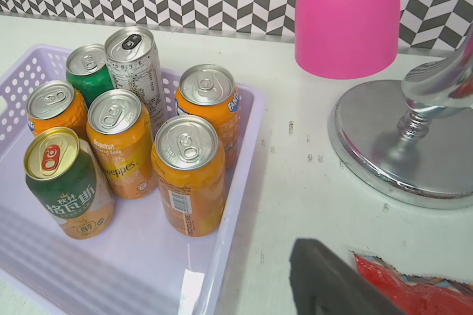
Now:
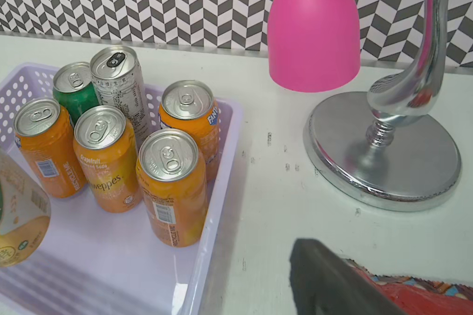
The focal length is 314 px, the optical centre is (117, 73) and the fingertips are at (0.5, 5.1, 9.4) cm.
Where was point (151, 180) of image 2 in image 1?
[167, 168]
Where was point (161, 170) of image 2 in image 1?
[177, 158]
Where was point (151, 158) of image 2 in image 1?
[167, 145]
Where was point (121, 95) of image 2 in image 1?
[137, 79]
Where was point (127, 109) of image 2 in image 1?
[142, 93]
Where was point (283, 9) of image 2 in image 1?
out of view
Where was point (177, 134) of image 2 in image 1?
[195, 121]
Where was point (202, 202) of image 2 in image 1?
[220, 192]
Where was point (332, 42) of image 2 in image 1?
[367, 25]
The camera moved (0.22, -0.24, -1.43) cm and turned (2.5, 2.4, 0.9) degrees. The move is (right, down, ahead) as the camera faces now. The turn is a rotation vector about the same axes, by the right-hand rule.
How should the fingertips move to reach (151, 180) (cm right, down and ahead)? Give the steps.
In image 1: (167, 168)
Lens distortion: small
Corrected for the turn = (167, 168) rotated by (-2.5, -2.4, -0.9) degrees = (156, 182)
Shift in x = 156 - 151 = 5 px, too small to triangulate
Depth by eye ≈ 27.2 cm
Right of the camera ≈ 2.9 cm
Down from the camera ≈ 8.6 cm
Offset = (right, down, depth) - fingertips = (2.9, 8.6, 27.2) - (0.5, 5.1, 9.4) = (2.4, 3.5, 17.8) cm
Would the fingertips close on that exact spot? no
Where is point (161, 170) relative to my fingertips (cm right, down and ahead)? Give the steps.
In image 1: (177, 158)
Lens distortion: small
Corrected for the turn = (177, 158) rotated by (-2.5, -2.4, -0.9) degrees = (166, 171)
Shift in x = 166 - 161 = 5 px, too small to triangulate
Depth by eye ≈ 27.4 cm
Right of the camera ≈ 3.7 cm
Down from the camera ≈ 7.9 cm
Offset = (right, down, depth) - fingertips = (3.7, 7.9, 27.4) - (0.5, 5.1, 9.4) = (3.2, 2.8, 18.0) cm
Would the fingertips close on that exact spot? no
